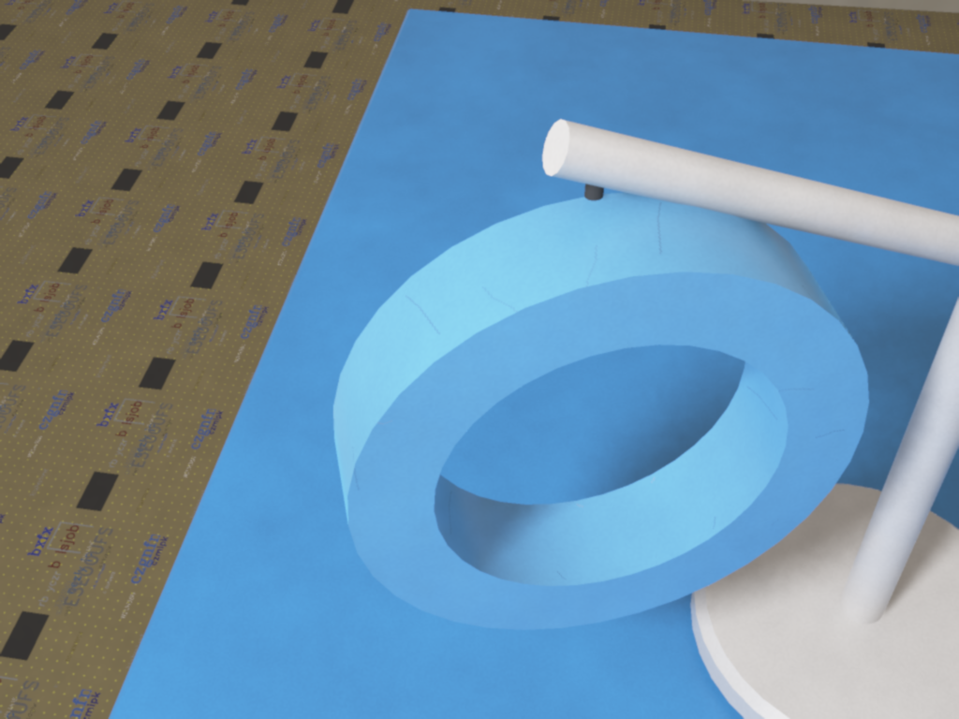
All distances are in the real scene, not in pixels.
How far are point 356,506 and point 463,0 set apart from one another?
2.406 metres

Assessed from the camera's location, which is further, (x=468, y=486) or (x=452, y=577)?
(x=468, y=486)

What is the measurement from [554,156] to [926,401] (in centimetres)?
13.1

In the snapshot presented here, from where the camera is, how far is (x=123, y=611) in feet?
4.630

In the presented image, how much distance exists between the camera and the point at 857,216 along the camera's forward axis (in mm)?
230

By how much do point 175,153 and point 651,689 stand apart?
1908 mm

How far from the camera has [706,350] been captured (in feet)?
1.472

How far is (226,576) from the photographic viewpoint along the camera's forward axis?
1.229ft

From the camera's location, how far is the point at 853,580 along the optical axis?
339 mm

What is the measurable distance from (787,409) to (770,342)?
22 mm

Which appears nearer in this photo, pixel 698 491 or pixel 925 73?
pixel 698 491

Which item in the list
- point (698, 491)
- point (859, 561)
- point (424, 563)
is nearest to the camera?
point (424, 563)

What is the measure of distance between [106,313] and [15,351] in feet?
0.473

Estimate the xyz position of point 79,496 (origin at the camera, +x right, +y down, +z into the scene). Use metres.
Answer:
(-0.532, 0.182, 1.537)

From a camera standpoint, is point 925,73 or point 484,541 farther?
point 925,73

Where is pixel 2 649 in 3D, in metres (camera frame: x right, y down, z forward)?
(-0.567, 0.344, 1.374)

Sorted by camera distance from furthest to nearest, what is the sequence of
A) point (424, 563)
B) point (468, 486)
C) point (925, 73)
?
point (925, 73)
point (468, 486)
point (424, 563)

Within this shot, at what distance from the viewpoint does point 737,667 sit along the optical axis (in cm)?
33.6

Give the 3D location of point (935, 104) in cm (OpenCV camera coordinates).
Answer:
(22.5, -12.6, 57.2)

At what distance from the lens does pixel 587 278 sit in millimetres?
202

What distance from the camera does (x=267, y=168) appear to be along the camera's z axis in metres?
2.062

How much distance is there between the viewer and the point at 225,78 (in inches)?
89.52

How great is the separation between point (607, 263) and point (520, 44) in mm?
434
